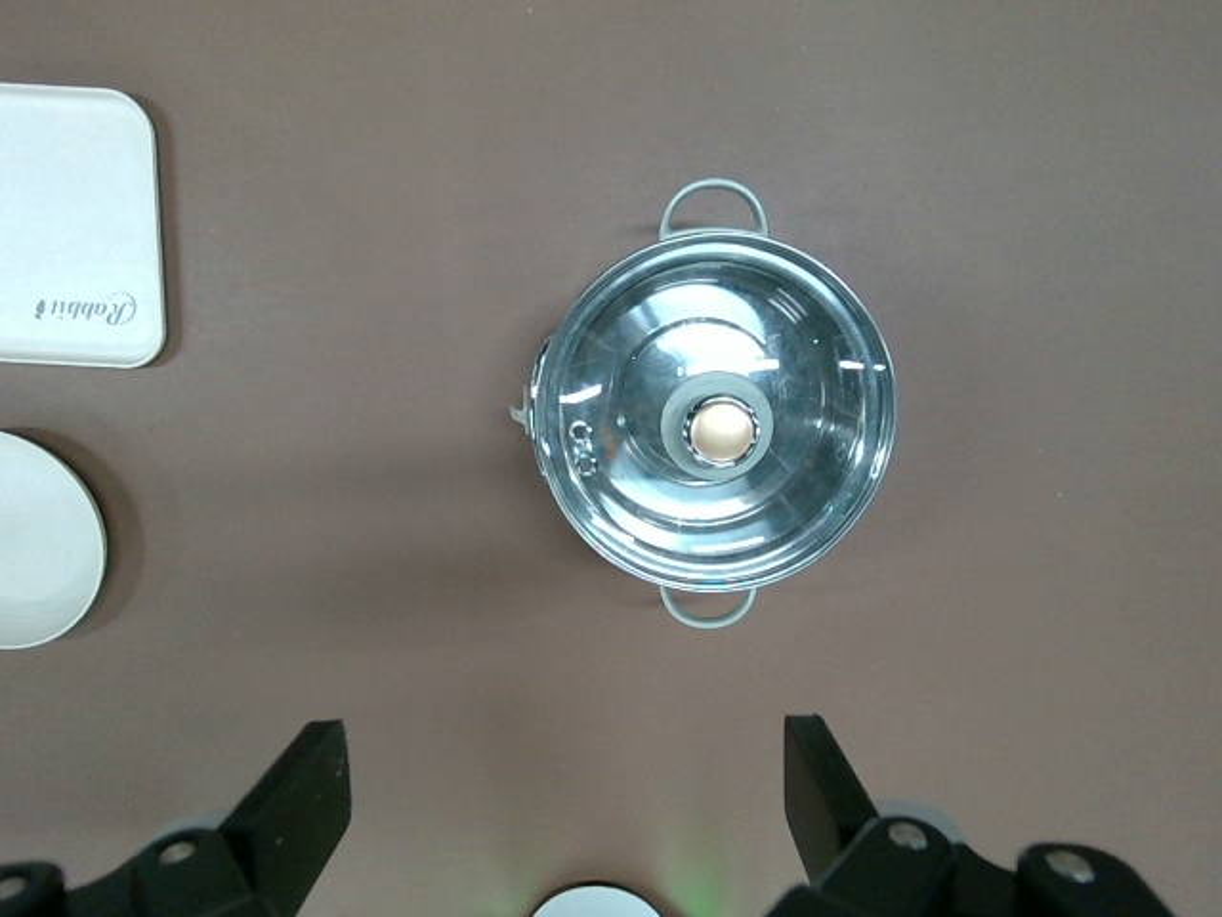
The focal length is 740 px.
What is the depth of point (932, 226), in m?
0.584
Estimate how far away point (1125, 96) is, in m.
0.561
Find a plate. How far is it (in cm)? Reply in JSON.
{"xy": [52, 533], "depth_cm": 65.7}
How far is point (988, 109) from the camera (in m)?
0.566
